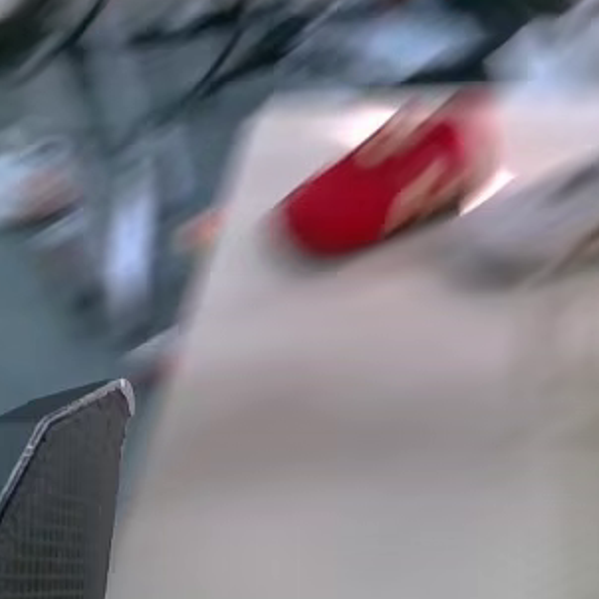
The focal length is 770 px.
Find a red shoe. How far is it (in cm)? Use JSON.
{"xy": [413, 169], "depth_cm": 48.9}
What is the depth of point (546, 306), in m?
0.431
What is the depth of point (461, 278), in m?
0.459
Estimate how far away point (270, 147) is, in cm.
60.4
